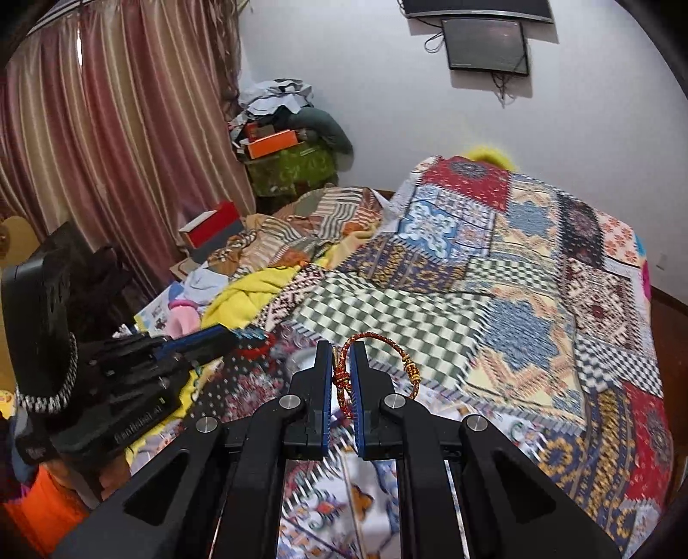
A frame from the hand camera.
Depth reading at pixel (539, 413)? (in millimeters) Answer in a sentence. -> The depth is 188 mm.
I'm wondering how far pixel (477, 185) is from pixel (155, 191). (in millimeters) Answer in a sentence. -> I'd say 1687 mm.
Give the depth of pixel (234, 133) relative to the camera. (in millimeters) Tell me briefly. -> Roughly 1517 mm from the viewpoint.
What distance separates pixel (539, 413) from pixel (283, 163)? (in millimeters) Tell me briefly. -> Roughly 1542 mm in a straight line.
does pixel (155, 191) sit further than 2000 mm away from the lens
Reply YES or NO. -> NO
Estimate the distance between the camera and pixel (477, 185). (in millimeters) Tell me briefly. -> 574 mm or so.
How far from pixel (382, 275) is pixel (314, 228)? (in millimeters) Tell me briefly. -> Best guess: 569 mm.
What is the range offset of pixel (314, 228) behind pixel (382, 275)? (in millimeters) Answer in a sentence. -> The gap is 508 mm.
